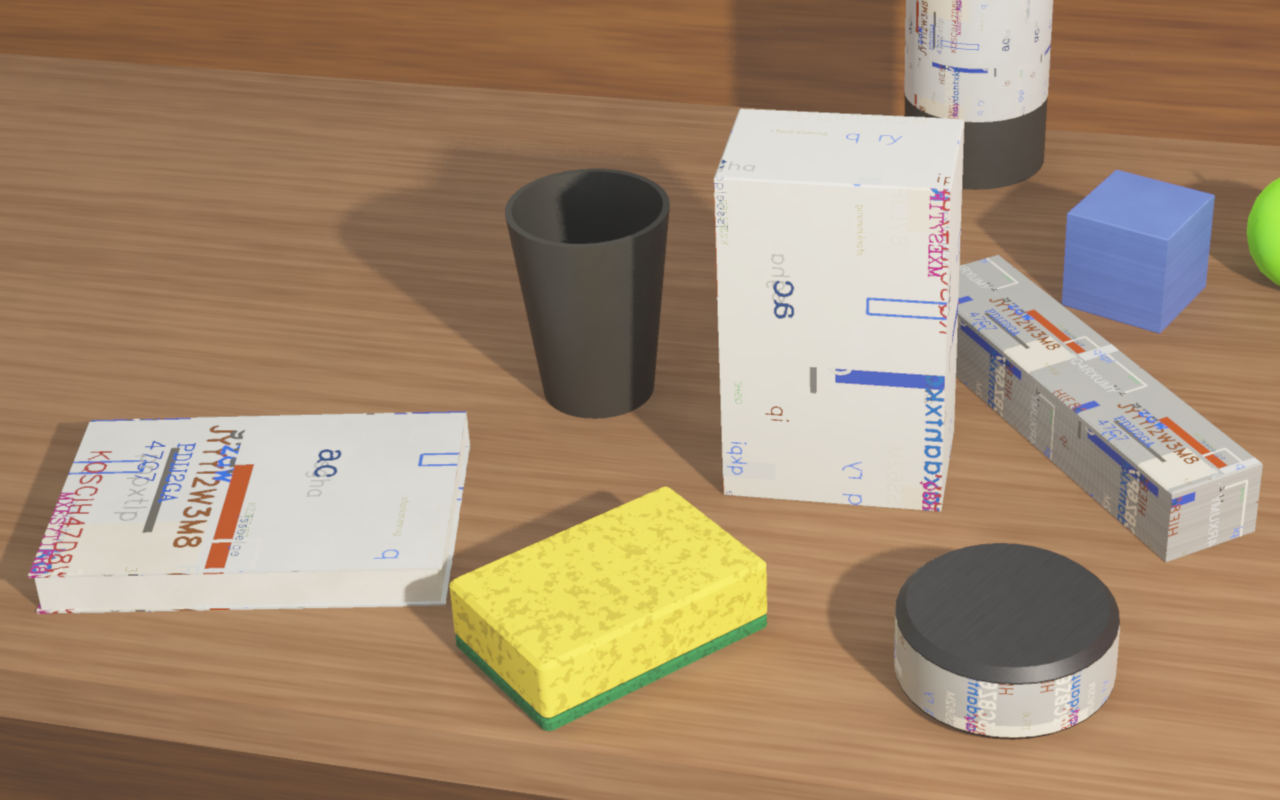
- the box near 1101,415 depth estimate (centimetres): 100.3
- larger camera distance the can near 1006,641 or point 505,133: point 505,133
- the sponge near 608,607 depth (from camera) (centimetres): 91.2
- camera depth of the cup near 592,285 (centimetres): 103.5
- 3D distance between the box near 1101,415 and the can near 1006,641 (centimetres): 16.0
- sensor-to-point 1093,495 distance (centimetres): 101.2
